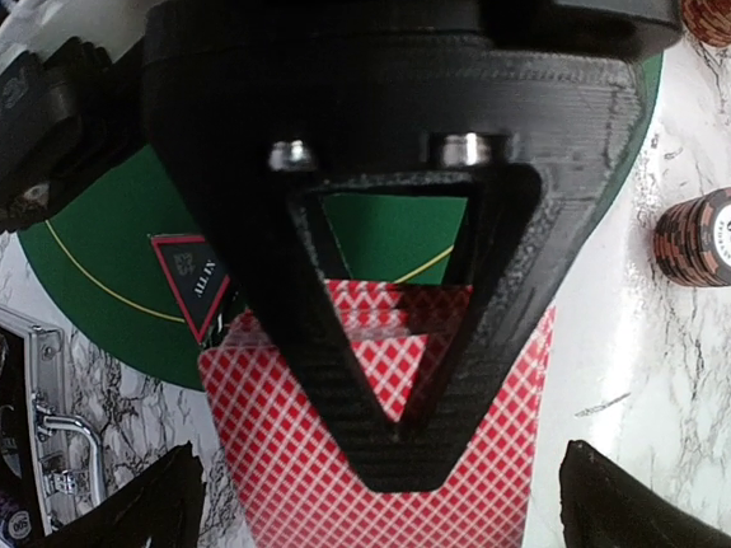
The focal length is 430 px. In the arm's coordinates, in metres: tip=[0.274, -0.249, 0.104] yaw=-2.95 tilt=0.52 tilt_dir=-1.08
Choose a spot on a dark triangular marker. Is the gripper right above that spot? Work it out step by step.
Dark triangular marker: at (196, 275)
Where the gripper would land: (379, 474)
Error right in the picture ≈ -0.104 m
Error up in the picture ≈ 0.050 m
Picture right, in the arm's axes = (cos(yaw), sin(yaw)) = (cos(-2.95), sin(-2.95)) = (-0.982, -0.190)
Picture up, in the arm's axes = (-sin(yaw), cos(yaw)) = (0.190, -0.982)
Move = error right · picture right + error up · picture up = -0.104 · (-0.982, -0.190) + 0.050 · (0.190, -0.982) = (0.112, -0.029) m
Goal = tip + move = (0.274, -0.249) + (0.112, -0.029) = (0.386, -0.278) m
Length of the move = √(0.112² + (-0.029)²) = 0.116 m
Lined up (within 0.02 m)? 0.116 ≥ 0.02, so no
